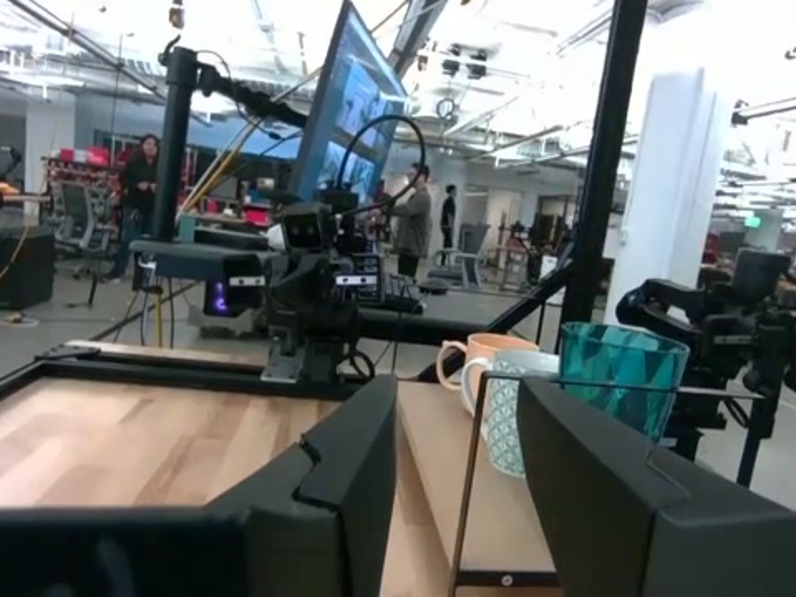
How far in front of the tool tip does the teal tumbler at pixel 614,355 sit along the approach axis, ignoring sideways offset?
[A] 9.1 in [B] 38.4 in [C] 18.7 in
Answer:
A
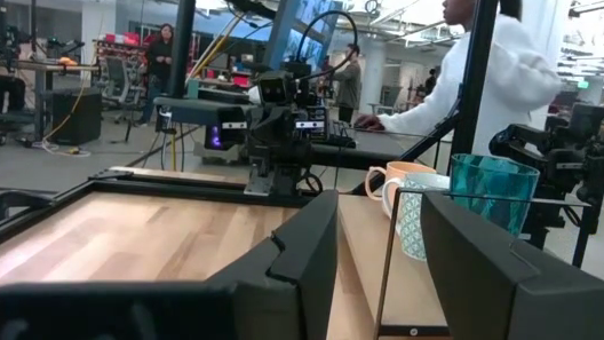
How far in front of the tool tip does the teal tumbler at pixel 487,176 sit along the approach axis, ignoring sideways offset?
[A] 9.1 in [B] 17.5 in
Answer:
A
